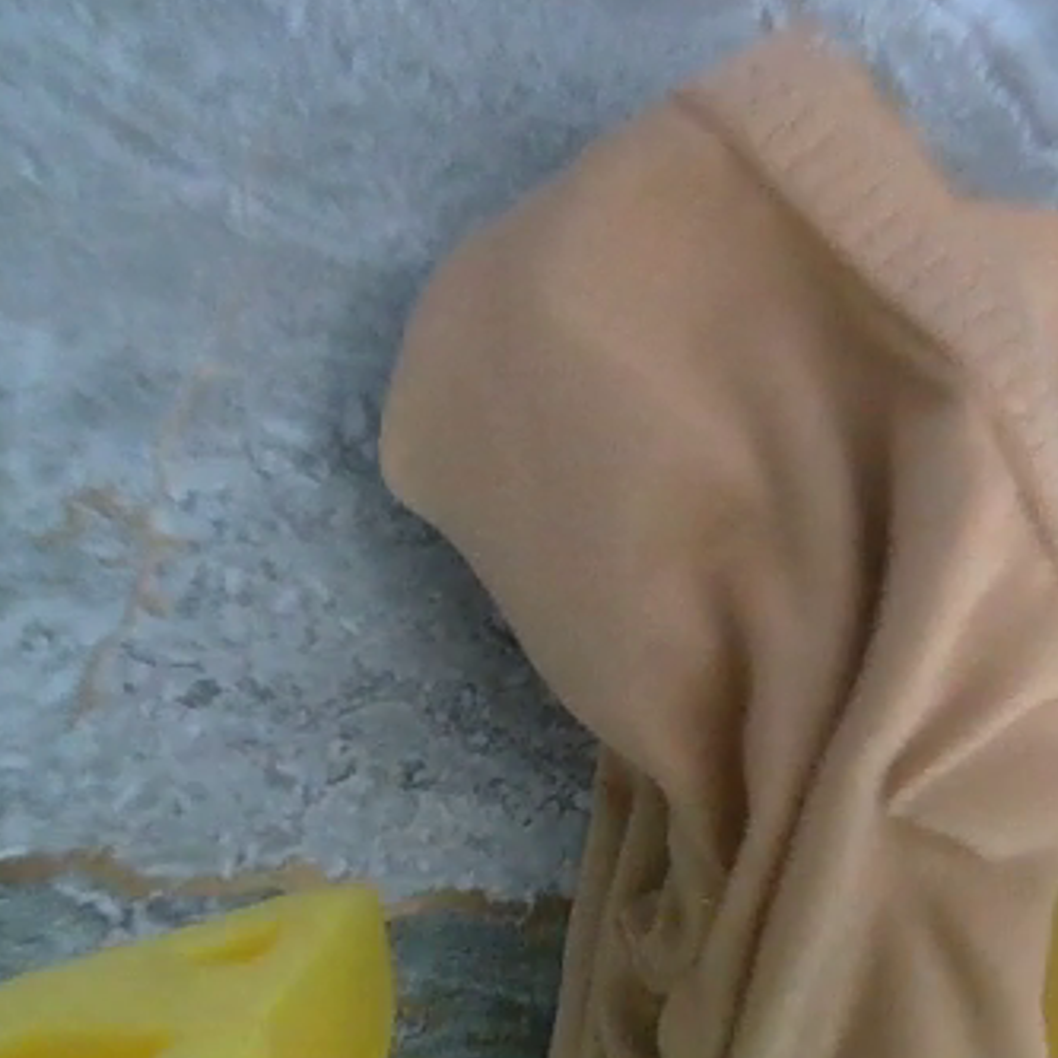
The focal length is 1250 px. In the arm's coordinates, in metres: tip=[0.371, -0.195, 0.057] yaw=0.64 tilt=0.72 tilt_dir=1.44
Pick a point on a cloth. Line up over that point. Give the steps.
Cloth: at (942, 560)
Going straight down, the gripper lands at: (511, 848)
Offset right in the image ≈ 0.026 m
Offset up in the image ≈ 0.029 m
Image right, in the arm's axes = (cos(yaw), sin(yaw)) = (cos(0.64), sin(0.64)) = (0.802, 0.597)
Image up, in the arm's axes = (-sin(yaw), cos(yaw)) = (-0.597, 0.802)
Move = offset right * image right + offset up * image up = 0.026 * (0.802, 0.597) + 0.029 * (-0.597, 0.802) = (0.004, 0.039) m
New position = tip + move = (0.371, -0.195) + (0.004, 0.039) = (0.375, -0.156) m
Length of the move = sqrt(0.004^2 + 0.039^2) = 0.039 m
Lined up already (within 0.02 m)? 0.039 >= 0.02, so no
